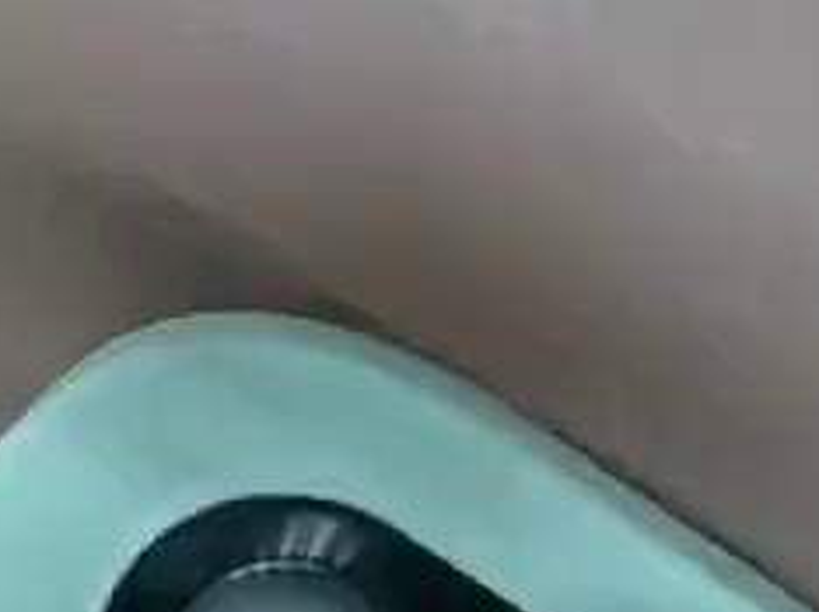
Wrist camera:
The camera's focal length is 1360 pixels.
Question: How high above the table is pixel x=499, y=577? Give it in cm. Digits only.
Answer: 5.6

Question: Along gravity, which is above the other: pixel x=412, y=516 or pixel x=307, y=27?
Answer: pixel x=412, y=516

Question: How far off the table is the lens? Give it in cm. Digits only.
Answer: 21.9

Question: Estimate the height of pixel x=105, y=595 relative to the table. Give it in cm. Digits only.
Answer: 5.6

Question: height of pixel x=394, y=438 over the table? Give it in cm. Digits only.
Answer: 5.6

